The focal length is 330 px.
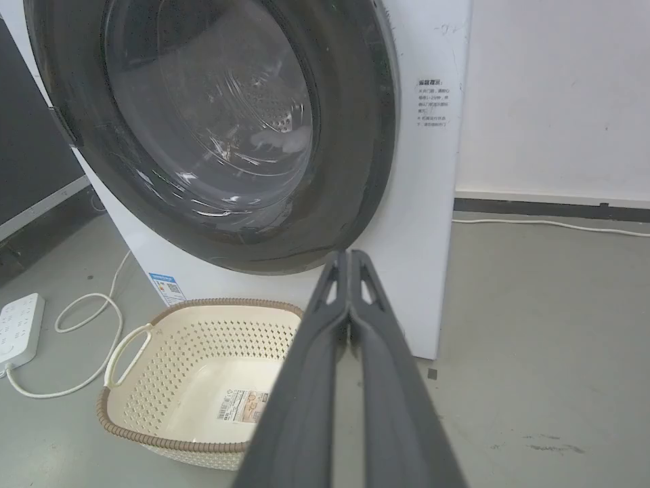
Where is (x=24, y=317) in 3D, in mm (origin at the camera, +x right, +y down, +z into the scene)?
(-768, 188, 852)

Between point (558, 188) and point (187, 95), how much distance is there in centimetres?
89.5

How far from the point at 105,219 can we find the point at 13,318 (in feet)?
1.739

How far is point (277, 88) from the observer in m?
0.415

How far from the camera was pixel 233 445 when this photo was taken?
41.1 centimetres

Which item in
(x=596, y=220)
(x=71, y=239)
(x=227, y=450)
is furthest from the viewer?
(x=71, y=239)

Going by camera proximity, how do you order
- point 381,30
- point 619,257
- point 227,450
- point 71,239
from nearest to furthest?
point 381,30 → point 227,450 → point 619,257 → point 71,239

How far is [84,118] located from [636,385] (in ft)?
3.166

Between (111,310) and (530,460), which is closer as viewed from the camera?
(530,460)

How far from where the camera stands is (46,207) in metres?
1.080

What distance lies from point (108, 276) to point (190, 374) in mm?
519

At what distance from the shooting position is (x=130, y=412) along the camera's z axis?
524 mm

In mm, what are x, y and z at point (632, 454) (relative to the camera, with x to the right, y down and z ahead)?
(453, 312, 447)

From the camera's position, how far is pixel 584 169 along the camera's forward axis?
792 millimetres

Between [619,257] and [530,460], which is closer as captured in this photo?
[530,460]

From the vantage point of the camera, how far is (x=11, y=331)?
0.815m

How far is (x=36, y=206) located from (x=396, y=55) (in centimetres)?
122.3

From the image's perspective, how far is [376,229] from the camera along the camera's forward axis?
449 millimetres

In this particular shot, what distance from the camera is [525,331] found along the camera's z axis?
2.094 feet

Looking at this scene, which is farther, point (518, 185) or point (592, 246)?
point (518, 185)

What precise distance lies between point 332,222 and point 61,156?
3.781 feet

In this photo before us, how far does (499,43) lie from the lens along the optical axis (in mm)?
702

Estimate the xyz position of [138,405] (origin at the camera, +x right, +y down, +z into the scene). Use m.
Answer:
(-0.303, 0.262, 0.545)
